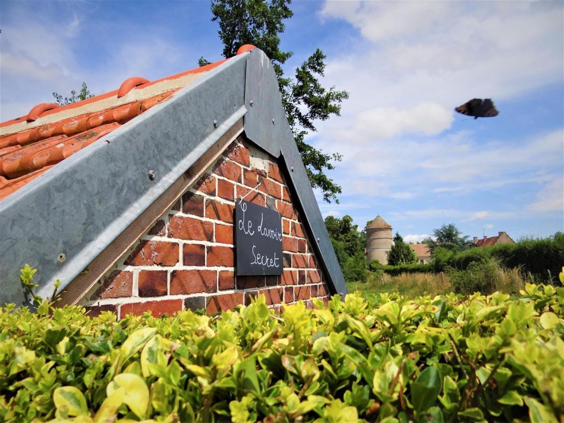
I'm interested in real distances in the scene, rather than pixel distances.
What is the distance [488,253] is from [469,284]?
3248mm

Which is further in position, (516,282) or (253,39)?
(253,39)

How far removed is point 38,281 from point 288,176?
2.33 metres

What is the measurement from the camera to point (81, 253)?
1.38 meters

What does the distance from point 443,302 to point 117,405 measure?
2.86 ft

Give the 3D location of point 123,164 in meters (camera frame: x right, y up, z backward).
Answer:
(-0.65, 0.19, -1.55)

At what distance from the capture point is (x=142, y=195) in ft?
5.40

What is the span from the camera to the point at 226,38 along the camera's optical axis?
2059 centimetres

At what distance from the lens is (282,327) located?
87cm

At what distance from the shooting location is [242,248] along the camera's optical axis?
2.44 meters

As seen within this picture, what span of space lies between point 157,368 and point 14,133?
3077mm

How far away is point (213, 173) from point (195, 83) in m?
0.52

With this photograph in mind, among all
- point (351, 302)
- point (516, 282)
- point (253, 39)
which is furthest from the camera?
point (253, 39)

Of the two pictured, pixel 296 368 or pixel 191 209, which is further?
pixel 191 209

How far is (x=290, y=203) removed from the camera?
3.42 m

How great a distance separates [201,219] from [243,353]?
4.59 ft

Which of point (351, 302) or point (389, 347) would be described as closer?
point (389, 347)

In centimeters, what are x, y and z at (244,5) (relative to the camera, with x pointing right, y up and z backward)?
(-198, 1076, -1983)

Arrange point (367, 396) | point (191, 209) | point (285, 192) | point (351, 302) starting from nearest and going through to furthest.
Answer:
point (367, 396), point (351, 302), point (191, 209), point (285, 192)

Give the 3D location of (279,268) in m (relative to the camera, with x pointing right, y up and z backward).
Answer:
(-0.02, -0.44, -2.95)

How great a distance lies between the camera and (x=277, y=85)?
11.1 feet

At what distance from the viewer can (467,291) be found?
1488 centimetres

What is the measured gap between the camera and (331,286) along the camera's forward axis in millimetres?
4125
